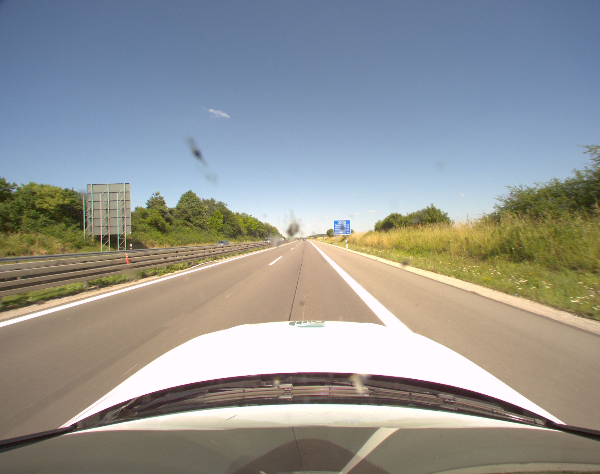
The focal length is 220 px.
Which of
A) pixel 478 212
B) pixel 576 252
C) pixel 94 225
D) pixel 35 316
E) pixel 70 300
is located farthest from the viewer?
pixel 94 225

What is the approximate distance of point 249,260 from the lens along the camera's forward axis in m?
15.6

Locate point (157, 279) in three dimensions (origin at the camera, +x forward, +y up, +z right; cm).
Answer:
(895, -170, -583)

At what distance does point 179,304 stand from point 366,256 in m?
13.3

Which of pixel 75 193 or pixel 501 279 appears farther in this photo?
pixel 75 193

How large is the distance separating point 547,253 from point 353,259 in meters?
8.56

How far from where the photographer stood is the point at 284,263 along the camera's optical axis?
13.4 meters

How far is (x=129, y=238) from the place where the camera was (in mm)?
32438

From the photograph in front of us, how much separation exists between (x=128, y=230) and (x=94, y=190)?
623 centimetres

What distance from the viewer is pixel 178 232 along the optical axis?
47.1 metres

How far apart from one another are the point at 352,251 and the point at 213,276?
49.0 ft

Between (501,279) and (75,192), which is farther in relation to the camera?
(75,192)

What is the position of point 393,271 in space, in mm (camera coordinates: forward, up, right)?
(9410, -1477, 3745)

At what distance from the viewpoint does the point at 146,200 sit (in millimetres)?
43977

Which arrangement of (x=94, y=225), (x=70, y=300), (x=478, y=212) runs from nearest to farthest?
(x=70, y=300), (x=478, y=212), (x=94, y=225)

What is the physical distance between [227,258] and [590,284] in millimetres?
18819

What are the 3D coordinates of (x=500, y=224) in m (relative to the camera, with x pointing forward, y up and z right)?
(10.59, 0.54, 9.28)

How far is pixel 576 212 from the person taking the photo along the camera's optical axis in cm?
759

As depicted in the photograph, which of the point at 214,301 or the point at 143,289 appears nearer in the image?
the point at 214,301

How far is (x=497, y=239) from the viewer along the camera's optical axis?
9753 mm

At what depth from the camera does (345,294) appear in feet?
19.5

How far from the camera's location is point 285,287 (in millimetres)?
6844

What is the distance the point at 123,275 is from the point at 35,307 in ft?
11.2
